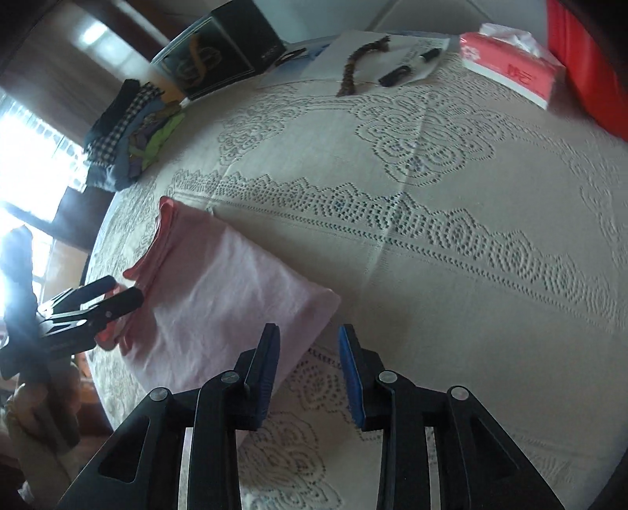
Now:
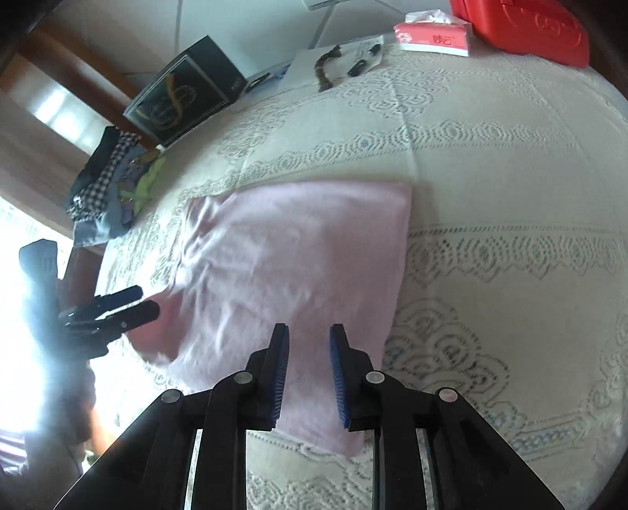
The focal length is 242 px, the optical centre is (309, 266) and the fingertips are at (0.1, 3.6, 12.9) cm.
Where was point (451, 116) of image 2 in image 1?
[471, 204]
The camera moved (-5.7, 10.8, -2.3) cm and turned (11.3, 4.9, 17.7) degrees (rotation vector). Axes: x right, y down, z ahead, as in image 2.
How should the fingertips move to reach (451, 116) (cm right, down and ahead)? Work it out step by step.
Same point in image 1: (471, 204)
Lens distortion: too large to triangulate
Depth by eye ≈ 18.0 cm
Right of the camera ≈ 14.5 cm
Down from the camera ≈ -15.4 cm
From the fingertips = (right, down, depth) − fingertips = (14.5, -15.4, 18.0) − (0.1, 3.6, 12.9) = (14.4, -19.0, 5.1) cm
Would closing now pinch that exact spot? no
